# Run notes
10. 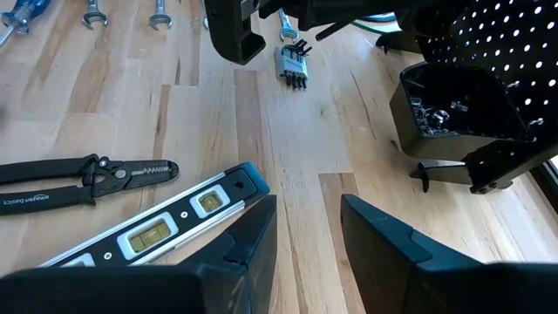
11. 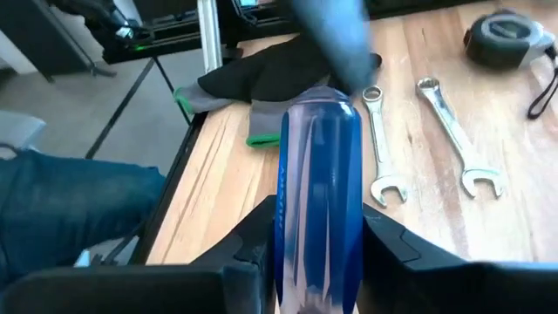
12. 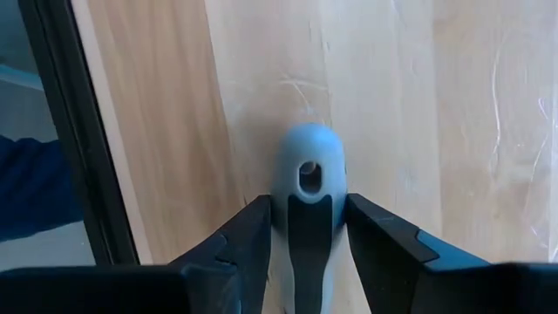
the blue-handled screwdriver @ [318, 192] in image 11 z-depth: 7.0 cm
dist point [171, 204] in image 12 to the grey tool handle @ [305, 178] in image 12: 6.3 cm
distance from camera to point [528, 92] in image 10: 28.2 cm
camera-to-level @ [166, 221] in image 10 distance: 24.4 cm
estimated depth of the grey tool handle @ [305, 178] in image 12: 9.1 cm
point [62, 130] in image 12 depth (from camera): 11.3 cm
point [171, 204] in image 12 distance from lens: 12.0 cm
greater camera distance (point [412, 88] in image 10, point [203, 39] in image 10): point [203, 39] in image 10
